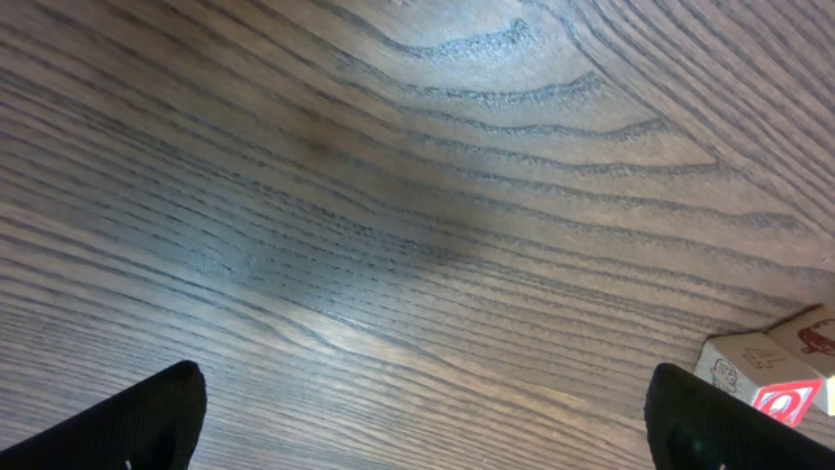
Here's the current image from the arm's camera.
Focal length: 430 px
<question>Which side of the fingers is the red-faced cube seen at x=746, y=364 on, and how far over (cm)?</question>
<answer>14.4 cm to the right</answer>
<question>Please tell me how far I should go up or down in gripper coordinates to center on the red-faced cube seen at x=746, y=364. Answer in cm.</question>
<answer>5.9 cm down</answer>
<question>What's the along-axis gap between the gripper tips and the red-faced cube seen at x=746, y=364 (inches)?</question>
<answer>around 2.7 in</answer>
